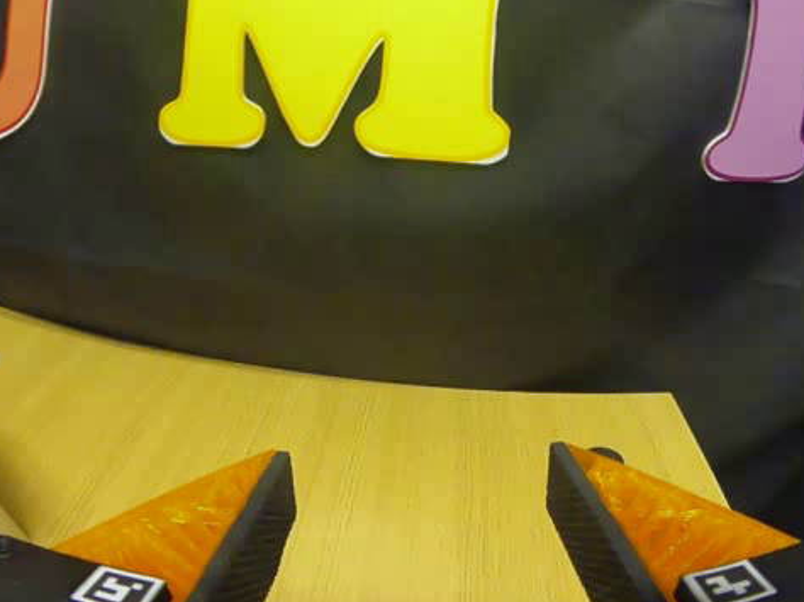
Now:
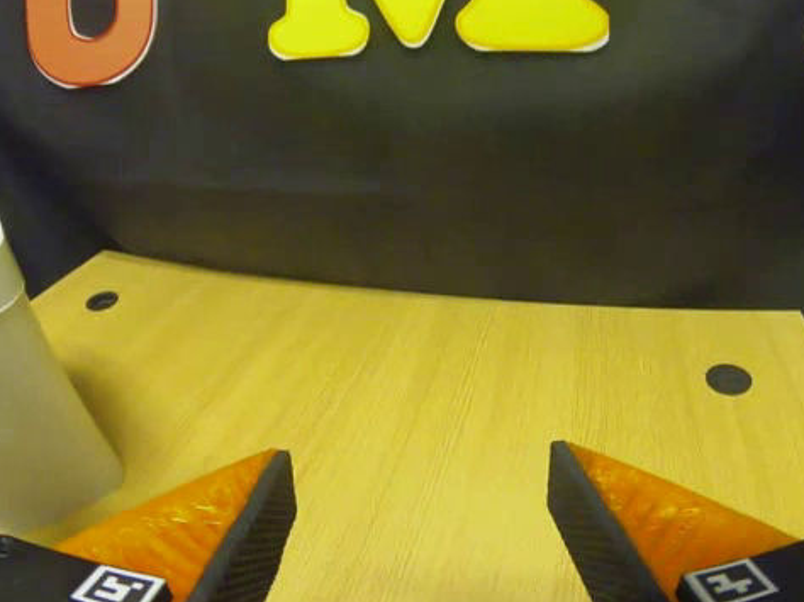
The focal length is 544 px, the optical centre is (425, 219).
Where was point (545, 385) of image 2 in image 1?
[429, 459]
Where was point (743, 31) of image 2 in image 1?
[641, 149]
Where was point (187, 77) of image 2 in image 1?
[73, 143]
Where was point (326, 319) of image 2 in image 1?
[209, 397]
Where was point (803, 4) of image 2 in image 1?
[705, 122]
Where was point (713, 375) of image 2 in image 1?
hidden
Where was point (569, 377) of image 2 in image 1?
[451, 452]
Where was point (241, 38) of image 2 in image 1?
[133, 110]
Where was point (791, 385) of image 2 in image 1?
[660, 460]
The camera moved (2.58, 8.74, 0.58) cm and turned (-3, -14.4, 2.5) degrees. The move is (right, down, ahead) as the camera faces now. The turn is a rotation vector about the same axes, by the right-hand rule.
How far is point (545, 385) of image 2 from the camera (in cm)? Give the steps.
Same point in image 1: (429, 459)
Lens distortion: too large to triangulate
Depth by eye ≈ 54.0 cm
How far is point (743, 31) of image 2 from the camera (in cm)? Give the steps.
Same point in image 1: (641, 149)
Lens distortion: too large to triangulate
Depth by eye ≈ 44.3 cm
